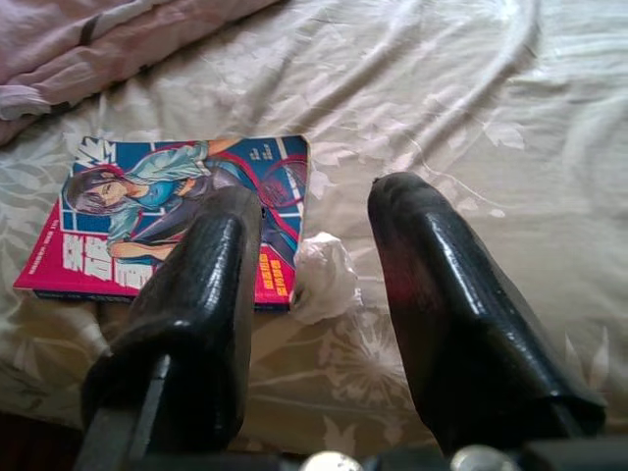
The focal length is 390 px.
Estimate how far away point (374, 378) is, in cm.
26.8
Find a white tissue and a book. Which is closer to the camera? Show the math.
White tissue: at (326, 284), depth ≈ 26.9 cm
Book: at (128, 203), depth ≈ 31.5 cm
Compare the depths: 26.9 < 31.5
Answer: white tissue
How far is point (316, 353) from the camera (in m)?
0.271
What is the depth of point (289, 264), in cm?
27.6
